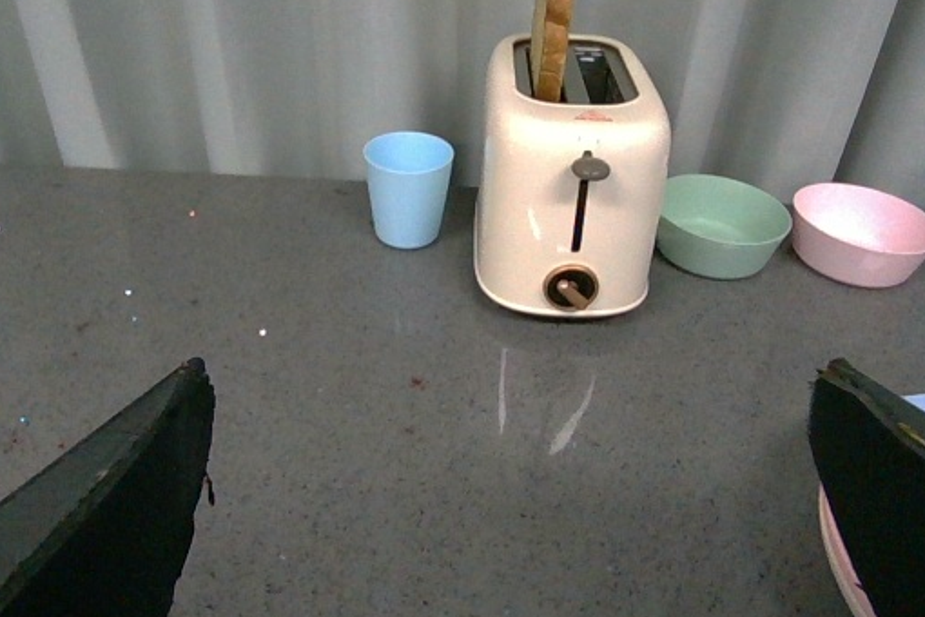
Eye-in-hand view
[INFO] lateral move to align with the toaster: 7.5 centimetres right
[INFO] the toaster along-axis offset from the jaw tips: 35.0 centimetres
